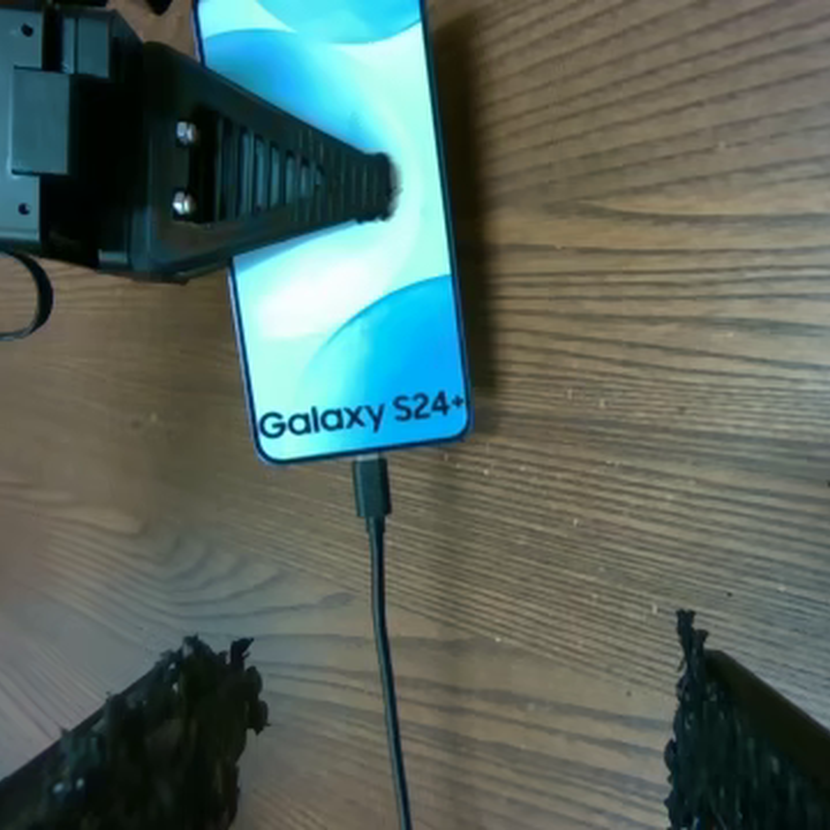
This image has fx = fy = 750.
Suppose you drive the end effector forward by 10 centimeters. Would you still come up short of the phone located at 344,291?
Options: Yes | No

Yes

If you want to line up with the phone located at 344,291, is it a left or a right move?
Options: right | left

left

